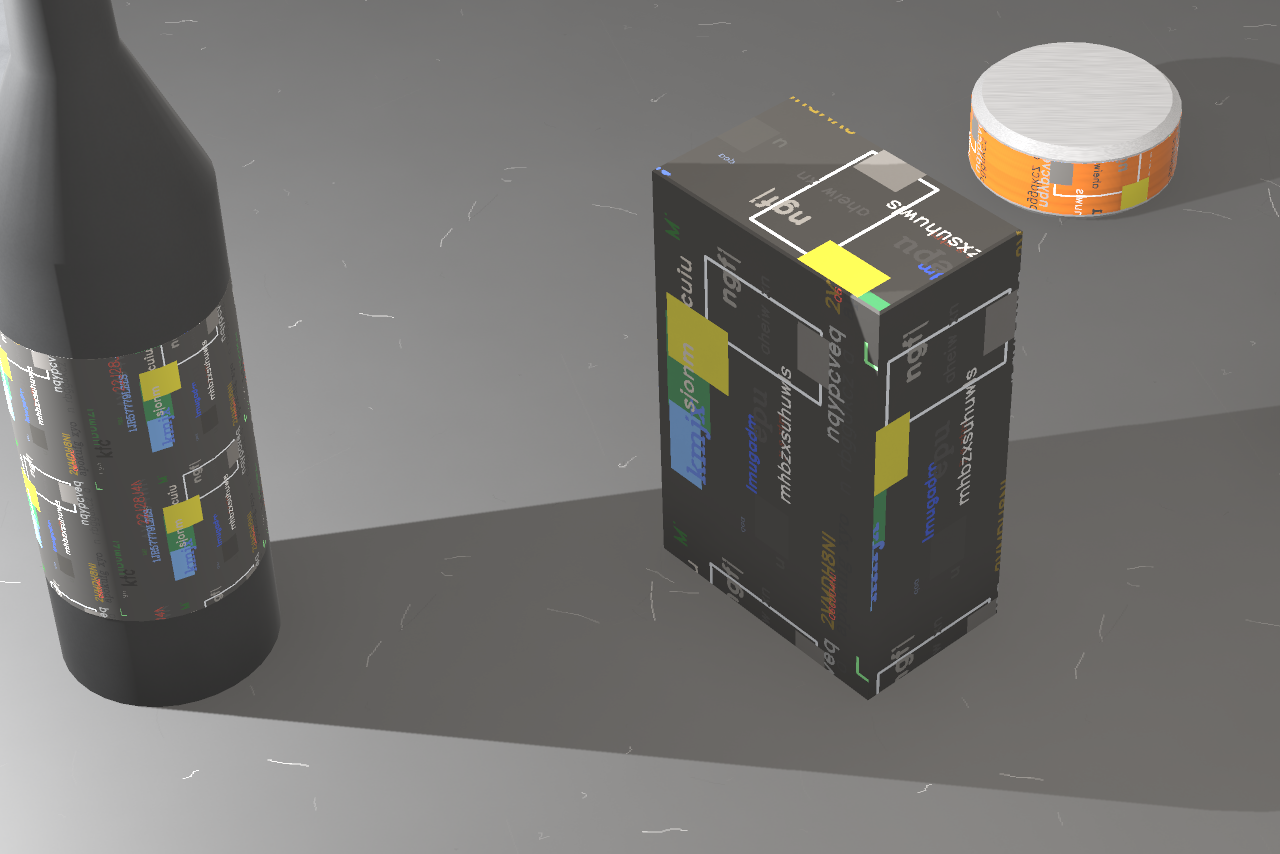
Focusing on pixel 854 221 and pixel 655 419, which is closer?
pixel 854 221

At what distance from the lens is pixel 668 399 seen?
99.1 centimetres

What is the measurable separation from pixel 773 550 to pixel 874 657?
0.050 meters

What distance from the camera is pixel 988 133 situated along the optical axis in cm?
117.9

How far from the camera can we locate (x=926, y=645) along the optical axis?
98.7 cm

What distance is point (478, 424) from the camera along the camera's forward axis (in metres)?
1.096

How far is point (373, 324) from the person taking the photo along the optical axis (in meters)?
1.144

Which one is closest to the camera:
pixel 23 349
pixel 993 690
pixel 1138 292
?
pixel 23 349

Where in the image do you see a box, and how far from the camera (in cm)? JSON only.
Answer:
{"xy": [834, 389], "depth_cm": 91.0}

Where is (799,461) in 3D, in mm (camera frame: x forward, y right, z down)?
(945, 51, 11)

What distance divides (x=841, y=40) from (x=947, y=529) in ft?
1.276

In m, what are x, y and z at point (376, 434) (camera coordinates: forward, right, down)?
(1.093, -0.098, 0.003)

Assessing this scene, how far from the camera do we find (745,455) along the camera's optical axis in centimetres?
96.8

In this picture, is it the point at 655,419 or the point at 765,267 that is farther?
the point at 655,419

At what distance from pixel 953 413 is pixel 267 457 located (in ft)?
0.933

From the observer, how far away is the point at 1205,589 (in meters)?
1.016

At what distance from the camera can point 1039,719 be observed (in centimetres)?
97.1

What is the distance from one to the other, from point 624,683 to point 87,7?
0.297 meters
